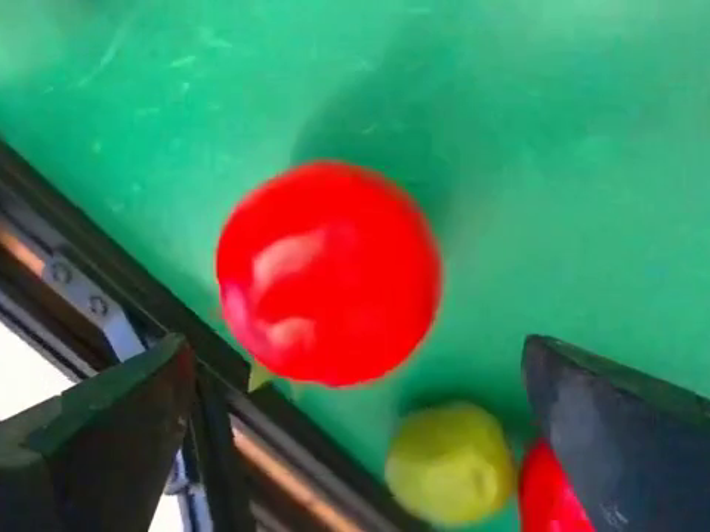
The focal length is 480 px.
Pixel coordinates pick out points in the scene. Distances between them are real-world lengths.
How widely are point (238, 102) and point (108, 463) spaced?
0.13 meters

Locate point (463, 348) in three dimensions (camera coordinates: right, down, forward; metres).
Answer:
(0.044, 0.034, 0.201)

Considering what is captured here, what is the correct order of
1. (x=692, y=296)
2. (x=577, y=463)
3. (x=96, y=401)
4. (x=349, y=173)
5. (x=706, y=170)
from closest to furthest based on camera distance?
1. (x=96, y=401)
2. (x=577, y=463)
3. (x=349, y=173)
4. (x=706, y=170)
5. (x=692, y=296)

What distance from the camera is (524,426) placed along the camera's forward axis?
0.696 feet

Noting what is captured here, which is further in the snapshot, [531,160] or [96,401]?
[531,160]

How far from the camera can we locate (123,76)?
0.555ft

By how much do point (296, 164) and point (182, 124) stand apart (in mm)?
46

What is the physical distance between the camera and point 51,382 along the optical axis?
25.9 centimetres

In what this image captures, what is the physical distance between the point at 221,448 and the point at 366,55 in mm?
152

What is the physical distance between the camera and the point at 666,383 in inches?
3.29

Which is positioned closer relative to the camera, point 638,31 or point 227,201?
point 638,31

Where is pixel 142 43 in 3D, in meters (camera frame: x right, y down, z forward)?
(-0.075, -0.078, 0.162)

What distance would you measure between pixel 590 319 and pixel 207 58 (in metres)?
0.17

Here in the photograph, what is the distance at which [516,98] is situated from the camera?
0.496ft

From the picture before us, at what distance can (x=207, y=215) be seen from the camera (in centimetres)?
19.2

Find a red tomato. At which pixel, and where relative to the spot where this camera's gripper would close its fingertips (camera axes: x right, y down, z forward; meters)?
[329,274], offset (-0.008, -0.018, 0.012)

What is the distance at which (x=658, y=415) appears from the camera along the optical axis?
0.238 feet

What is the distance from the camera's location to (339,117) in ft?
0.54
